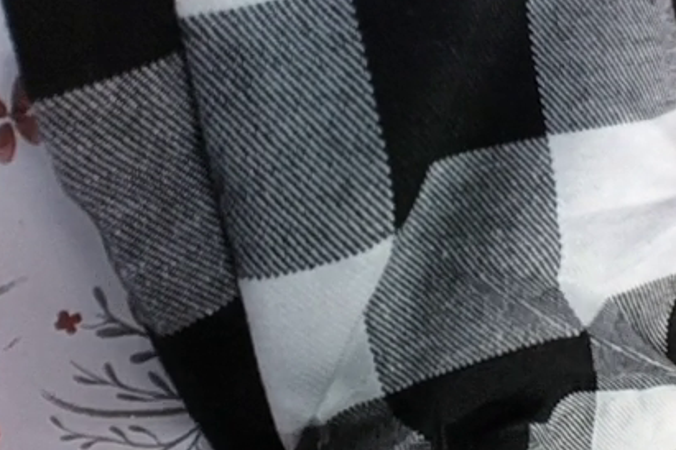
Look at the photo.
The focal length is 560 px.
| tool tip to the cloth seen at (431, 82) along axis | 1.6 cm |
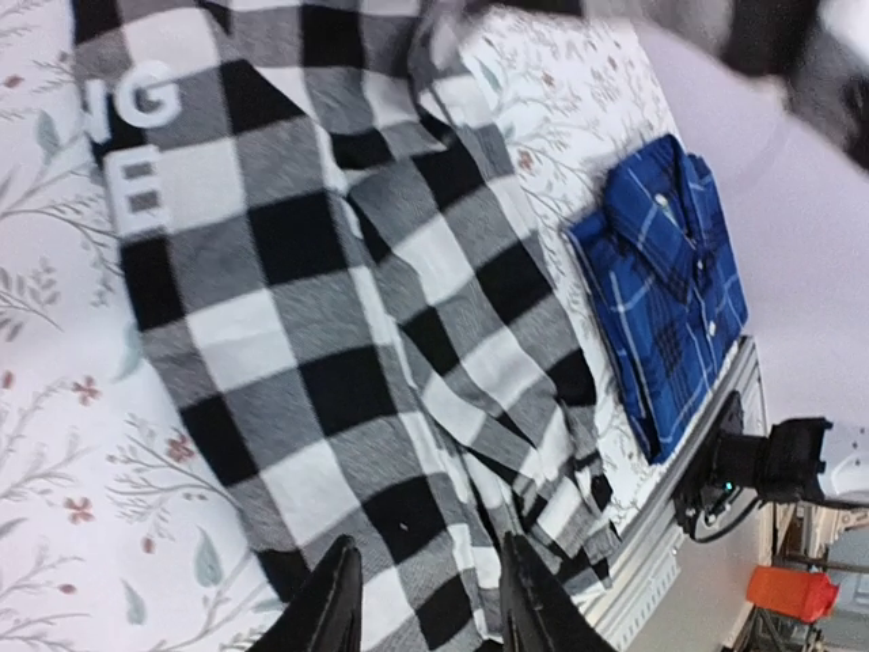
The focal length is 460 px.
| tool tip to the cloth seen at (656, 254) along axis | 26.5 cm |
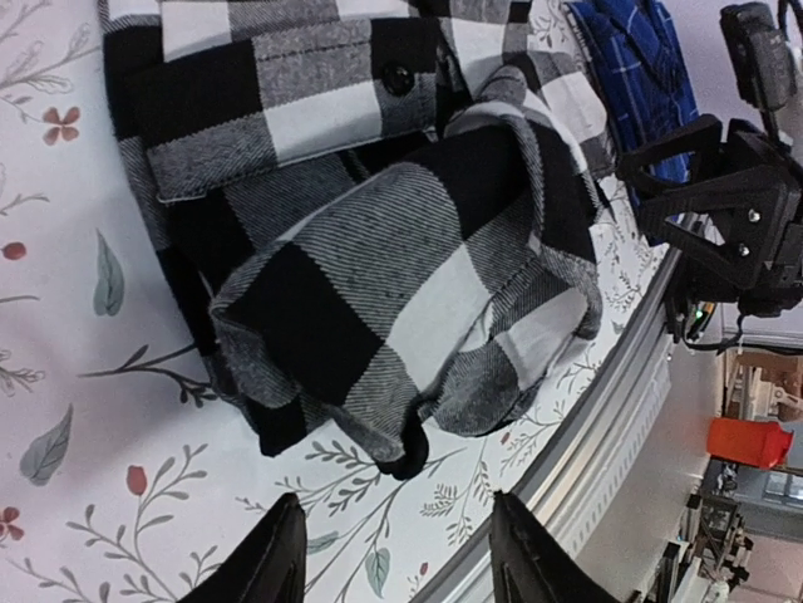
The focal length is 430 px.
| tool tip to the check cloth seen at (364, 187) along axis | 4.5 cm |
